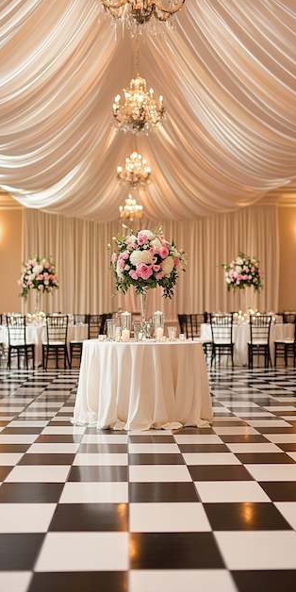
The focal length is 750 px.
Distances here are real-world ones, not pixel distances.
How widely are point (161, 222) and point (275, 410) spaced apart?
10.9 meters

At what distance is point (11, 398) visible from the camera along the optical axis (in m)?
8.38

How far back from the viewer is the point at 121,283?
6805 mm

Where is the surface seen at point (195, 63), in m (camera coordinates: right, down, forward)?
(0.50, -2.43, 7.84)

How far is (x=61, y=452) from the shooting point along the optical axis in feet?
17.2

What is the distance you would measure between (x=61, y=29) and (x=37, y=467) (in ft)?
12.6

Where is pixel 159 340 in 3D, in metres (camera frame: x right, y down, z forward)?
(0.11, 0.40, 6.73)

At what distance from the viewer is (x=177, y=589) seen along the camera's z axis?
8.84 feet

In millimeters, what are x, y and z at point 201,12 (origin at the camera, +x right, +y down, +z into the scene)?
(472, -2512, 6644)

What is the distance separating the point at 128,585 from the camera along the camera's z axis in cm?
273

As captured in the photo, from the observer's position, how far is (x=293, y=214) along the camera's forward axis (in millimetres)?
17612

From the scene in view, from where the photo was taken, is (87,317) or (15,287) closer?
(87,317)

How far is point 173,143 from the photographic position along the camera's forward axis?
11.1 m

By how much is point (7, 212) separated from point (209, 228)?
15.6 ft

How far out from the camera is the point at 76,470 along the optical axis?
4631mm

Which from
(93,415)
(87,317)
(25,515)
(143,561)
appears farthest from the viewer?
(87,317)

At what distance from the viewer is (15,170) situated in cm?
1031

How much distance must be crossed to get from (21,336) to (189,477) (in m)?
8.48

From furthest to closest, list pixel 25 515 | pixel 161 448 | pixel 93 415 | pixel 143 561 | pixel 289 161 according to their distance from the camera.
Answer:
pixel 289 161 → pixel 93 415 → pixel 161 448 → pixel 25 515 → pixel 143 561

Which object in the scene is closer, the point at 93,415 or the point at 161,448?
the point at 161,448

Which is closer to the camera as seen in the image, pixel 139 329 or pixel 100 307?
pixel 139 329

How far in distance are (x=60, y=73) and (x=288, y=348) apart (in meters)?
8.71

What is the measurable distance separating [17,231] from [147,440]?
12307 millimetres
